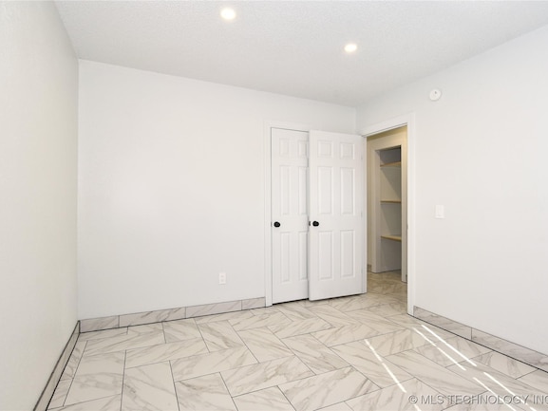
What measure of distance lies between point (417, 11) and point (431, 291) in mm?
2548

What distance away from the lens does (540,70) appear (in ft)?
7.41

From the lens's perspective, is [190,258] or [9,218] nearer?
[9,218]

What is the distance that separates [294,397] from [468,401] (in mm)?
1071

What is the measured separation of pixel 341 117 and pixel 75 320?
380 centimetres

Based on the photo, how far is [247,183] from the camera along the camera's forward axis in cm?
354

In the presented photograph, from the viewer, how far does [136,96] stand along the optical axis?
308cm

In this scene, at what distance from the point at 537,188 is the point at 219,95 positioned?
306 cm

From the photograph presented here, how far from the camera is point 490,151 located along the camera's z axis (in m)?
2.58

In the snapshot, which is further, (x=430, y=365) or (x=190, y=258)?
(x=190, y=258)

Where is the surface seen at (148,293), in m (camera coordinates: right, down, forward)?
(-1.28, 0.90, 3.12)

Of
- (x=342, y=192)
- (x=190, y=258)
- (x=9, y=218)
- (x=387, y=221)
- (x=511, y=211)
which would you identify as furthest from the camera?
(x=387, y=221)

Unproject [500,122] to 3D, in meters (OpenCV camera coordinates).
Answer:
(1.90, -0.70, 2.51)

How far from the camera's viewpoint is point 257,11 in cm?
213

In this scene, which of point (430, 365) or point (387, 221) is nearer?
point (430, 365)

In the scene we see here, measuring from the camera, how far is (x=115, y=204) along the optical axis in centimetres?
299

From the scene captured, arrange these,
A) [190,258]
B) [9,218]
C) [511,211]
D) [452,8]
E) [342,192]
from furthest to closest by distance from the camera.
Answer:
[342,192], [190,258], [511,211], [452,8], [9,218]

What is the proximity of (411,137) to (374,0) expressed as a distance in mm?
1689

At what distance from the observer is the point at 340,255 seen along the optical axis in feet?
12.9

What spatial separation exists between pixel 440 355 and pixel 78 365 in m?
2.81

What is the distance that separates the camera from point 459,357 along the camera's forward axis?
2388 mm

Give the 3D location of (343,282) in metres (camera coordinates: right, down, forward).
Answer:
(0.91, 1.01, 3.95)

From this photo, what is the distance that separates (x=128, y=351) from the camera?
8.24ft
